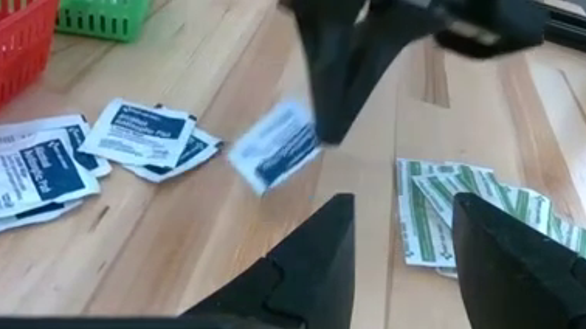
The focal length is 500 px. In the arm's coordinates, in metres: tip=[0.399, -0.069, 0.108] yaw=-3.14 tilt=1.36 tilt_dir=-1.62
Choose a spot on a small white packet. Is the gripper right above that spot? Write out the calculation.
Small white packet: pixel (22, 174)
Where the gripper would land: below the picture
Offset right in the picture ≈ -0.151 m
Offset up in the picture ≈ 0.104 m
Picture right, in the arm's axes = (cos(yaw), sin(yaw)) = (cos(-3.14), sin(-3.14)) = (-1.000, -0.002)
Picture up, in the arm's axes = (-sin(yaw), cos(yaw)) = (0.002, -1.000)
Move = offset right * picture right + offset up * picture up = -0.151 * (-1.000, -0.002) + 0.104 * (0.002, -1.000) = (0.151, -0.104) m
Goal = tip + move = (0.399, -0.069) + (0.151, -0.104) = (0.550, -0.173) m
Distance to move = sqrt(0.151^2 + (-0.104)^2) = 0.183 m
Lined up (within 0.02 m)? 0.183 >= 0.02, so no
